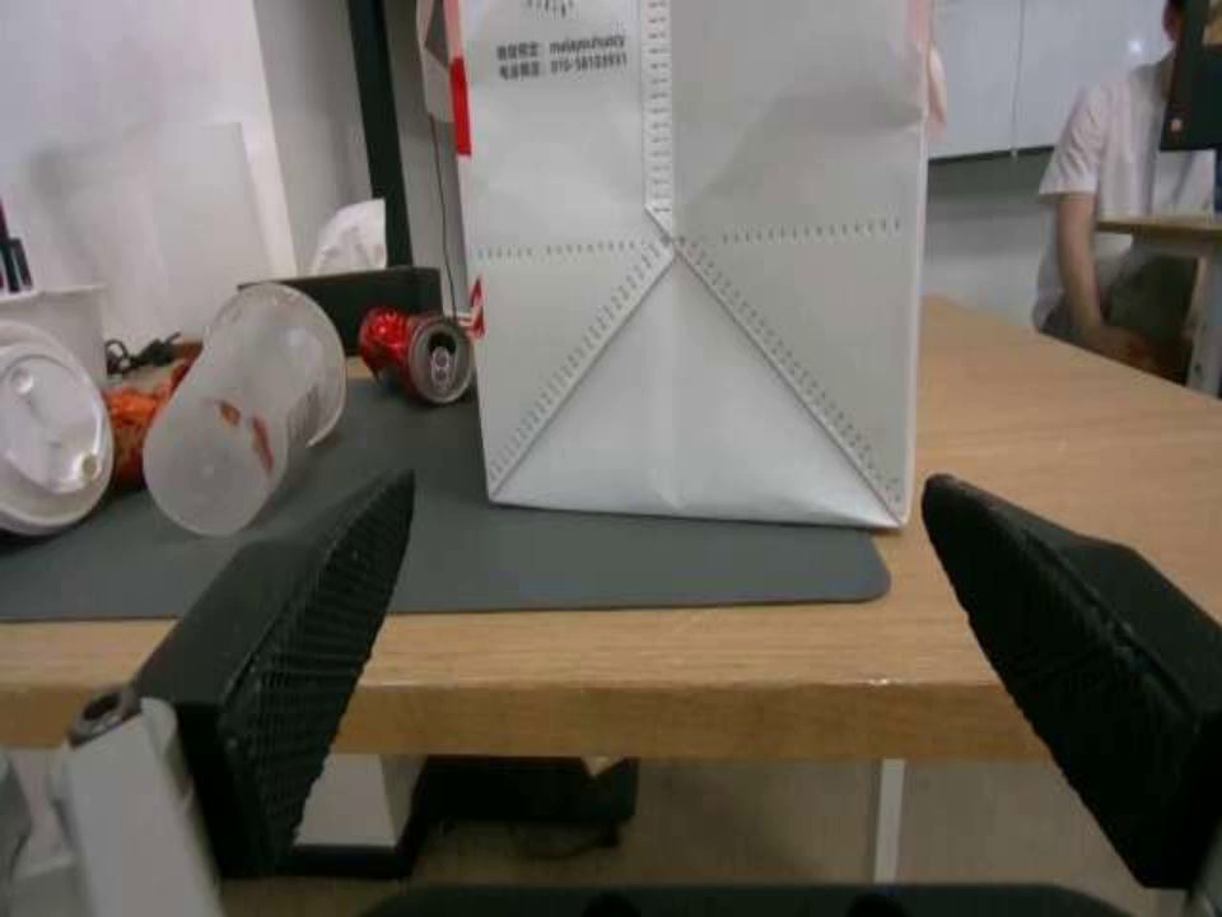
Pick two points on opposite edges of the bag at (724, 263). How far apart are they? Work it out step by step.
Actual size: about 19.0 cm
Edges: (467, 263), (919, 263)
Apparent size = 919 - 467 = 452 px
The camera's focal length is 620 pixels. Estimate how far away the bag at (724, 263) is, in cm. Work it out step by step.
Depth = focal length * actual size / apparent size = 620 * 19.0 / 452 = 26.1 cm
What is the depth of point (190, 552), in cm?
30.0
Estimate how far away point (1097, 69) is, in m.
2.19
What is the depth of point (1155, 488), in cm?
25.0
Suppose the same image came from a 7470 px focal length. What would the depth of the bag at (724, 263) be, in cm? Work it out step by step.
Depth = focal length * actual size / apparent size = 7470 * 19.0 / 452 = 314.0 cm
